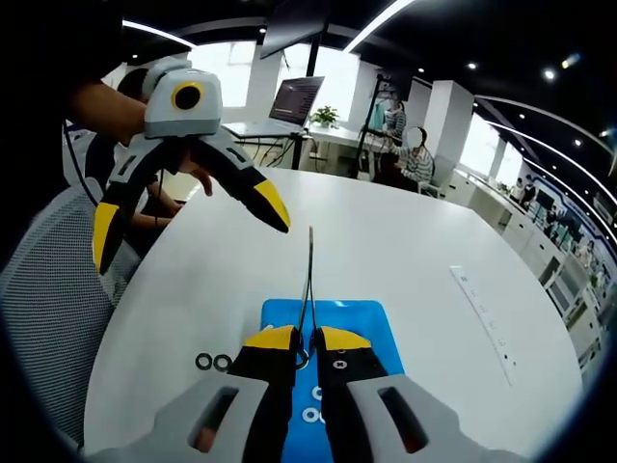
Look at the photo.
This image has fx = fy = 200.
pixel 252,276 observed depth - 27 centimetres.
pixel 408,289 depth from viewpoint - 30 centimetres.
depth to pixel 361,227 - 43 centimetres.
